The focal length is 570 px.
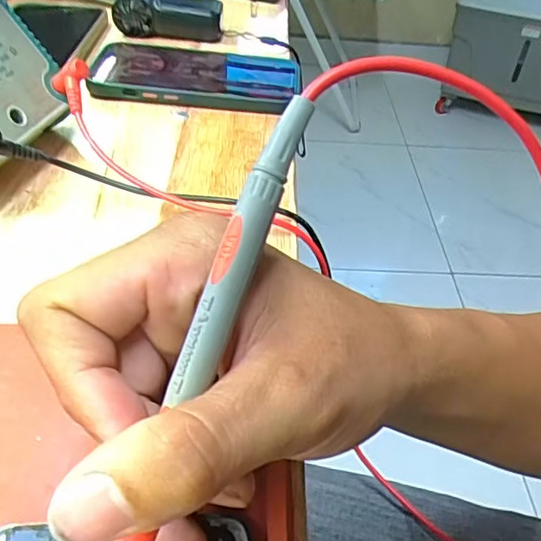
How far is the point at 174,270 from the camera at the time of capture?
0.472 ft

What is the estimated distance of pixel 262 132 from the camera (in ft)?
1.24

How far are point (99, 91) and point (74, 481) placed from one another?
1.087ft

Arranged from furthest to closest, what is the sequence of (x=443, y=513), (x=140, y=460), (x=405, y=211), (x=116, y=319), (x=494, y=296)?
(x=405, y=211) > (x=494, y=296) > (x=443, y=513) > (x=116, y=319) > (x=140, y=460)

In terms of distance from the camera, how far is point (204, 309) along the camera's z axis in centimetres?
13.8

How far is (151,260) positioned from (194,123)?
25.8 cm

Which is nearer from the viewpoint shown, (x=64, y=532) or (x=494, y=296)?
(x=64, y=532)

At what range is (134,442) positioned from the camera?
12.2cm

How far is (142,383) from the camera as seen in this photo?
15.4 cm

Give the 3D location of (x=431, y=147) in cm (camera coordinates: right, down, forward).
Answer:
(55.7, -42.4, 195.5)

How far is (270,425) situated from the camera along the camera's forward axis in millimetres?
129

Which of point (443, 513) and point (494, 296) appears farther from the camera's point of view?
point (494, 296)

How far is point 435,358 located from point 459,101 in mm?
2068

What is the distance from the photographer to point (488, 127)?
6.705 feet

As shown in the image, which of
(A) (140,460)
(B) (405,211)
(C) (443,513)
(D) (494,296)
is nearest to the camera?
(A) (140,460)

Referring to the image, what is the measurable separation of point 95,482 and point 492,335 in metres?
0.15

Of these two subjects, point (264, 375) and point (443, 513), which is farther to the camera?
point (443, 513)

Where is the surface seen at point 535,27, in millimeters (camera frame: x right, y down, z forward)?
(781, -716, 1670)

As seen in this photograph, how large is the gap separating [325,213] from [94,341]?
151.1cm

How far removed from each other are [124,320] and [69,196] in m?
0.19

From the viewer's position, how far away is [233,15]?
1.919 feet

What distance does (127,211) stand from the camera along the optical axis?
0.31 metres

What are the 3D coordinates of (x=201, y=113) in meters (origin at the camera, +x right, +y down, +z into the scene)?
(-0.048, -0.109, 0.392)
